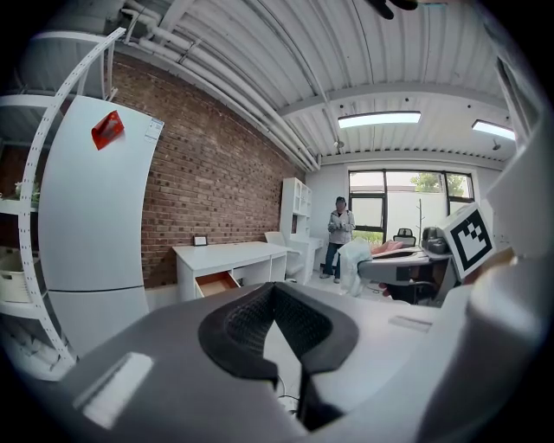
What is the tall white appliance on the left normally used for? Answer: It looks like a refrigerator, which is normally used to keep food and drinks cold.
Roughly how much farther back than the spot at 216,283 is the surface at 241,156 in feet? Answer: About 2.4 feet.
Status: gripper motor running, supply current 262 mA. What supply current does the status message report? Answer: 262 mA
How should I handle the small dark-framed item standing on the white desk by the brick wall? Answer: Grip it gently by its edges and set it back upright so it doesn't tip over.
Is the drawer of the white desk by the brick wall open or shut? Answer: It's open.
